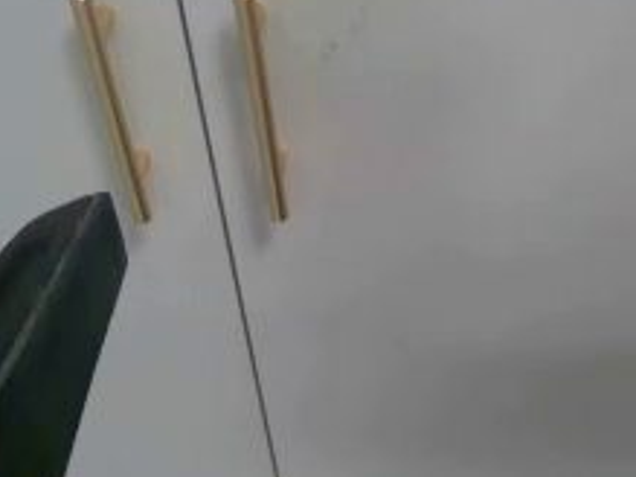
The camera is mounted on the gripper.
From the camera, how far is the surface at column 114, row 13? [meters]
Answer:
0.502 meters
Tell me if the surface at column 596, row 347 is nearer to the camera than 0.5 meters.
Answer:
no
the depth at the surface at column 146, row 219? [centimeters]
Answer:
55.2 centimeters
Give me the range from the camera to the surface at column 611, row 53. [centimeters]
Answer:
50.3 centimeters
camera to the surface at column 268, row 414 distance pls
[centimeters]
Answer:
73.1 centimeters
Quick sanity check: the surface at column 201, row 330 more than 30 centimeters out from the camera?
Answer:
yes
